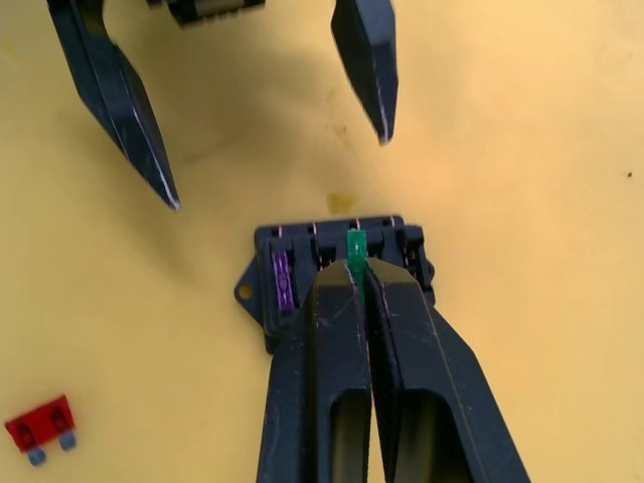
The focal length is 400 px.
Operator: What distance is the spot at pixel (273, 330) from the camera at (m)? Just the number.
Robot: 0.146
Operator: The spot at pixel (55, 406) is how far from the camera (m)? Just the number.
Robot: 0.136
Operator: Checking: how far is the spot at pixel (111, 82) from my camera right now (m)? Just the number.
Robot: 0.120
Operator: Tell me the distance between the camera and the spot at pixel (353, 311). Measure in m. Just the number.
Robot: 0.071
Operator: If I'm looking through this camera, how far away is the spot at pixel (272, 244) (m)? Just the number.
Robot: 0.148
